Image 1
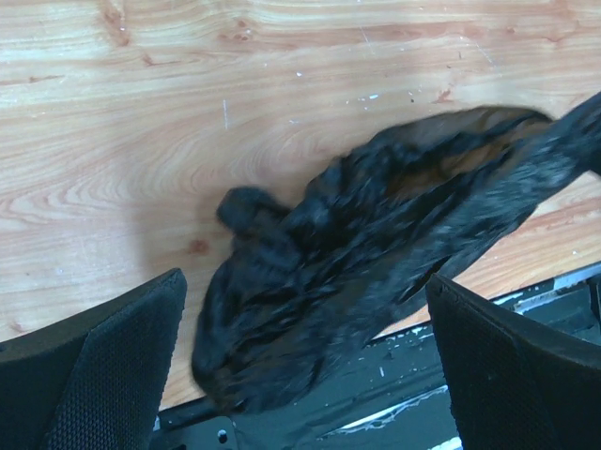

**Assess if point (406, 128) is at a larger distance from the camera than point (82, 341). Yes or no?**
yes

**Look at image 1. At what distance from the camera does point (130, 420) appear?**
The camera's distance to point (130, 420) comes out to 0.106 metres.

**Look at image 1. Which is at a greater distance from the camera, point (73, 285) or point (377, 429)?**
Of point (73, 285) and point (377, 429), the more remote from the camera is point (377, 429).

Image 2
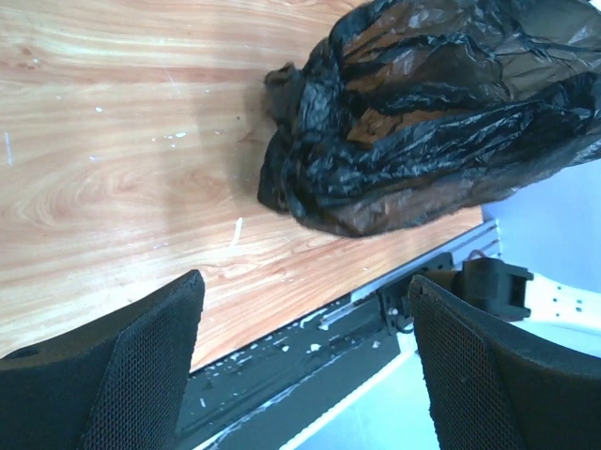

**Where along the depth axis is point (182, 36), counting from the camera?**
Measured from the camera, point (182, 36) is 0.375 metres away.

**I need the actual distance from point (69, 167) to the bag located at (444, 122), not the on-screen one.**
From point (69, 167) to the bag located at (444, 122) it is 0.273 metres.

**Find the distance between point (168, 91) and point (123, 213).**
A string stretched from point (168, 91) to point (123, 213) would measure 0.118 metres.

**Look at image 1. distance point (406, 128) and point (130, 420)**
The vector from point (406, 128) to point (130, 420) has a length of 0.280 metres.

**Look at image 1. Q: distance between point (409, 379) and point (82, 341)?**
Point (409, 379) and point (82, 341) are 0.345 metres apart.

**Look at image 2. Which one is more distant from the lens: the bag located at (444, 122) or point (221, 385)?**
Of the pair the bag located at (444, 122) and point (221, 385), the one farther out is point (221, 385).

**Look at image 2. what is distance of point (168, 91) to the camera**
Point (168, 91) lies at roughly 0.364 metres from the camera.

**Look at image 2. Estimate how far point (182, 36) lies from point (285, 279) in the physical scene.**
In the real scene, point (285, 279) and point (182, 36) are separated by 0.261 metres, point to point.

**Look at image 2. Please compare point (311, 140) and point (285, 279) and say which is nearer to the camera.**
From the camera's viewpoint, the closer of point (311, 140) and point (285, 279) is point (311, 140).

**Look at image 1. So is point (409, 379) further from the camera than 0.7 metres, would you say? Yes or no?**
no

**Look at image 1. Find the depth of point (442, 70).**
The distance between the lens and point (442, 70) is 0.380 metres.

